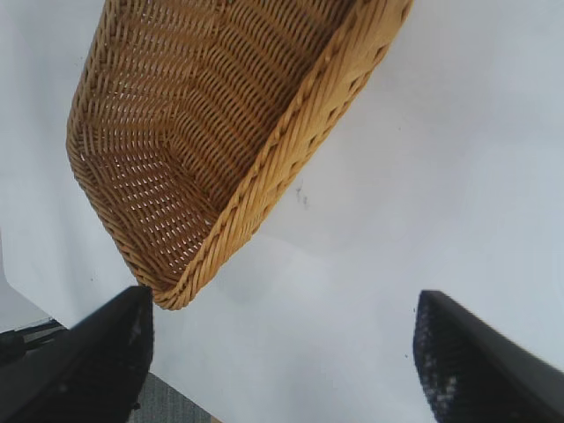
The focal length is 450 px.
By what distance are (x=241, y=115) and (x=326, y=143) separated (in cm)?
7.4

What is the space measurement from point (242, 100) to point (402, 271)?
169mm

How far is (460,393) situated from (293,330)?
259 mm

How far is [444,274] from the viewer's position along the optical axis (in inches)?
10.63

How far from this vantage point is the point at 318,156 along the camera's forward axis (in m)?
0.316

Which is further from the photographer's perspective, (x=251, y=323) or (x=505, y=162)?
(x=251, y=323)

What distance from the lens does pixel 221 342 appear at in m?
0.401

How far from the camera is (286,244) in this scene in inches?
13.39

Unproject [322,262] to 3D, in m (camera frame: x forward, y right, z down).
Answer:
(0.322, 0.026, 0.043)

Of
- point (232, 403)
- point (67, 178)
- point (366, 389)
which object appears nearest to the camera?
point (366, 389)

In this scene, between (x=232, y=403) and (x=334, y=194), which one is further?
(x=232, y=403)

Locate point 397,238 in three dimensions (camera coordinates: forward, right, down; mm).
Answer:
(285, 71, 23)

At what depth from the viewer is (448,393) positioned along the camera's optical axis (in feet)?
0.332

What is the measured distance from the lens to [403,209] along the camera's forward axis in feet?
0.923

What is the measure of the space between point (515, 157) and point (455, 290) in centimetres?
8.3

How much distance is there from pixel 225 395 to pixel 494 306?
25.8 cm

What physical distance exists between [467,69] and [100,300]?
1.493 ft

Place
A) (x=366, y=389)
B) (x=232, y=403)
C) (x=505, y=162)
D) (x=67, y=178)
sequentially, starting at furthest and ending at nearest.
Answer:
(x=67, y=178) > (x=232, y=403) > (x=366, y=389) > (x=505, y=162)

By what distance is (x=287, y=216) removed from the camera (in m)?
0.336

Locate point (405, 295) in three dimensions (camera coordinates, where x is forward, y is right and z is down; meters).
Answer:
(0.284, 0.076, 0.059)

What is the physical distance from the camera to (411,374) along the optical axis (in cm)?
29.2

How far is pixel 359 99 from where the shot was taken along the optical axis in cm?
29.3

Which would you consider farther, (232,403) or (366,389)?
(232,403)
